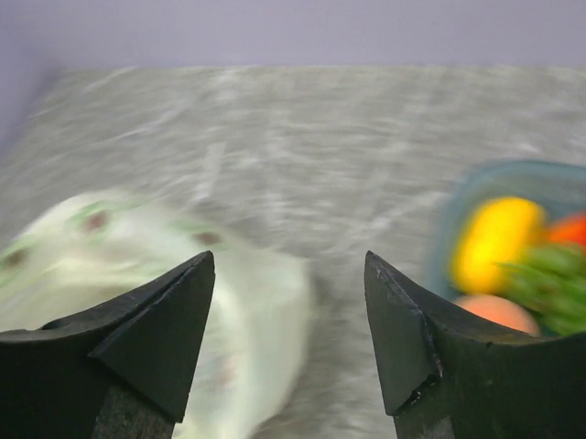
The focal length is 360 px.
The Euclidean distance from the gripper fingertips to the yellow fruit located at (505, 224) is 29.5 cm.
